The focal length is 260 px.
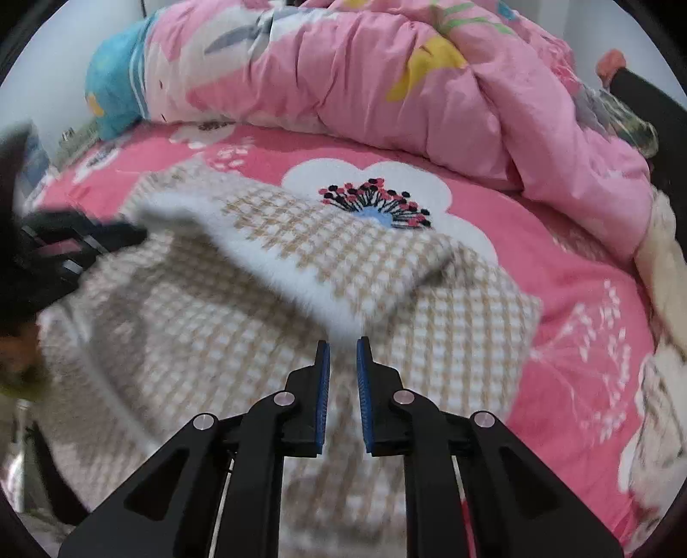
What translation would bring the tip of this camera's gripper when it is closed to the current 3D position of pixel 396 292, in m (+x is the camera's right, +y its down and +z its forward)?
(0.034, -0.031, 0.035)

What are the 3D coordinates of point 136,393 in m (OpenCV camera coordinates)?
(-0.145, 0.078, 0.135)

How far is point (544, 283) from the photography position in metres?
0.205

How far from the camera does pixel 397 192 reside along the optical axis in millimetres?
278

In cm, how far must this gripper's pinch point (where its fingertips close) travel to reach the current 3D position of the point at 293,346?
4.1

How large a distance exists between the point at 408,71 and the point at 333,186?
0.544 ft

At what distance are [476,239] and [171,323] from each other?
28.3 centimetres

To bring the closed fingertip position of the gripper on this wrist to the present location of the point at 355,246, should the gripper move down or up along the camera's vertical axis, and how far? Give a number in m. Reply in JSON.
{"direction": "up", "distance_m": 0.063}

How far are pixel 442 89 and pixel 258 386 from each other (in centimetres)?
32.9

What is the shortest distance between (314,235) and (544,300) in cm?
21.2

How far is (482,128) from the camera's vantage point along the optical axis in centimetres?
23.3

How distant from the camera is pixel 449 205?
26.6 cm

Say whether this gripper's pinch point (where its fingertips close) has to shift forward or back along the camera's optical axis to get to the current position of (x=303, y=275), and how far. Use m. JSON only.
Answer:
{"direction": "forward", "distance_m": 0.024}

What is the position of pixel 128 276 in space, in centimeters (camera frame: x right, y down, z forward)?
(-19.0, -0.7, 18.1)

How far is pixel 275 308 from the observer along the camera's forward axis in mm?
169

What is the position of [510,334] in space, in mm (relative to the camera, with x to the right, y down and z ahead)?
(111, 33, 145)

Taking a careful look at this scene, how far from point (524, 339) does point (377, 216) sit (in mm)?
179

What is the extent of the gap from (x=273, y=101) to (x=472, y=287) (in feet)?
1.116

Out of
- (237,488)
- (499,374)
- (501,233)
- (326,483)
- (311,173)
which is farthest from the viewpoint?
(311,173)

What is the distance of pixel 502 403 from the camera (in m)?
0.127

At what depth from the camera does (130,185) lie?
32.5cm

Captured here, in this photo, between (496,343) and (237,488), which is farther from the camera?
(496,343)

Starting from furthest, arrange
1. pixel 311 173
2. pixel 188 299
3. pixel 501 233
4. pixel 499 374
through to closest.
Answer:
pixel 311 173
pixel 501 233
pixel 188 299
pixel 499 374

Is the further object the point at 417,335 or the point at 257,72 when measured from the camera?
the point at 257,72

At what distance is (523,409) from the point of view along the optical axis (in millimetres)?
154

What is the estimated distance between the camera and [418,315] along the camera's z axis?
0.557 ft
